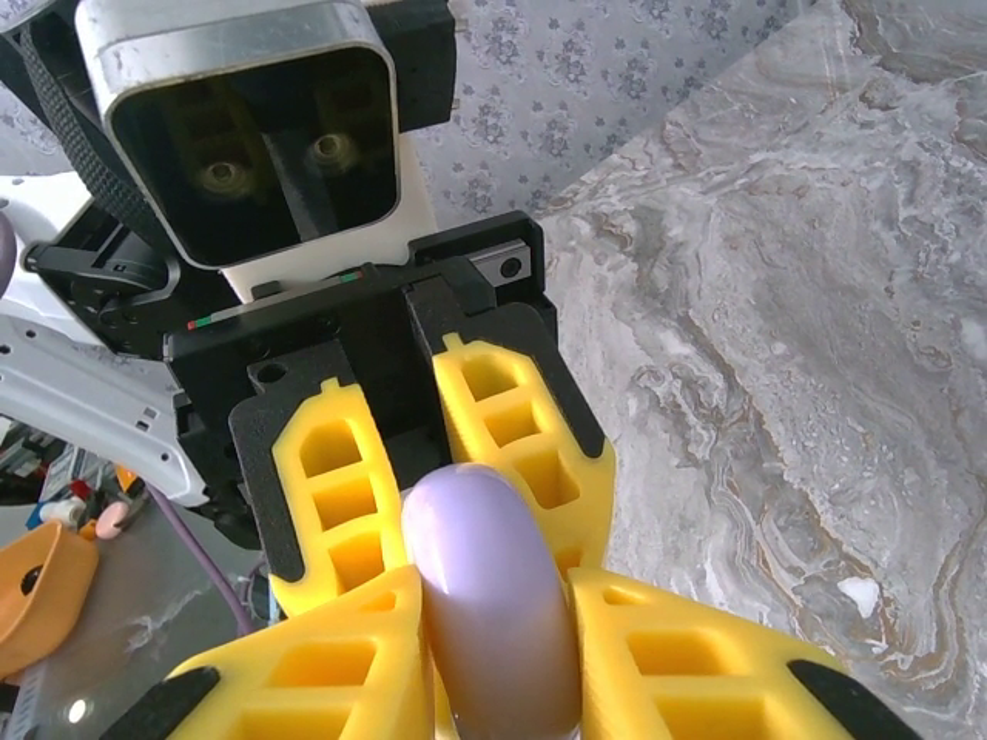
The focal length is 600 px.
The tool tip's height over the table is 303 mm.
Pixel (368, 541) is 310 mm above the table.
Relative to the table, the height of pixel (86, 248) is 340 mm.
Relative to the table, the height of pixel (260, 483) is 323 mm.
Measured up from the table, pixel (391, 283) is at 318 mm.
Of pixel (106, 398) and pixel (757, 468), pixel (757, 468) is lower.
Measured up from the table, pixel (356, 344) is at 312 mm.
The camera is 385 mm above the table.
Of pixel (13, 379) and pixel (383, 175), pixel (383, 175) is higher.
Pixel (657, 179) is 0 mm above the table.
